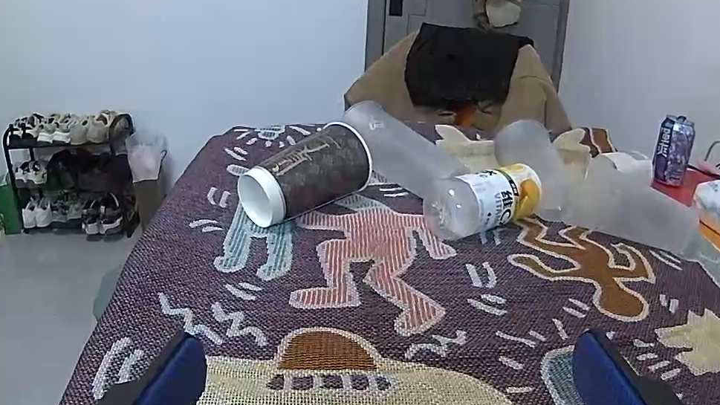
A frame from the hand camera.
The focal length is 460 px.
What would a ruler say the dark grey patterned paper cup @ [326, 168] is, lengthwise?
15 centimetres

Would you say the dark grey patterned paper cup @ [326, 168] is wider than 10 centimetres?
no

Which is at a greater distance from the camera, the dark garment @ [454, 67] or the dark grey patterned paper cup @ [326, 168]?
the dark garment

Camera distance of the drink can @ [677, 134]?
64 centimetres

